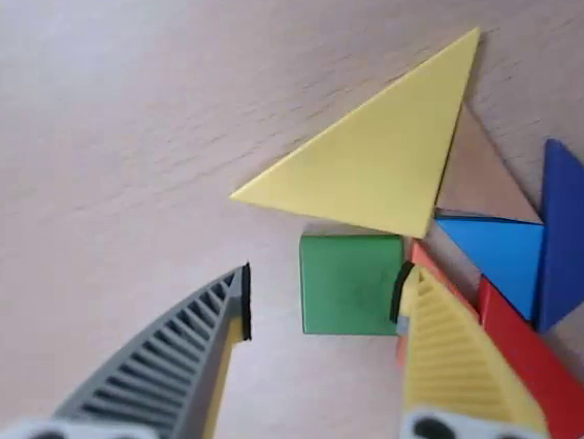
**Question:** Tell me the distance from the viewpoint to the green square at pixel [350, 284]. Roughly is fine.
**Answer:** The camera is 16 cm from the green square at pixel [350, 284].

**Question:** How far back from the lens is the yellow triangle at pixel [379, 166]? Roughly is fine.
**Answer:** Around 15 cm.

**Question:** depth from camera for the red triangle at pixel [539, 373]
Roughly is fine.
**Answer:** Around 17 cm.

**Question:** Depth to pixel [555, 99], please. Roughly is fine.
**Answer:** Roughly 14 cm from the viewpoint.

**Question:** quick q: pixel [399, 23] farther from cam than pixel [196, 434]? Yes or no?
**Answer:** yes

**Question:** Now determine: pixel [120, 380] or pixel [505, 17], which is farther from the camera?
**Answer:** Pixel [505, 17], it's more distant.

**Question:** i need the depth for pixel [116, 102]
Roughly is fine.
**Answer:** Its depth is about 15 cm.

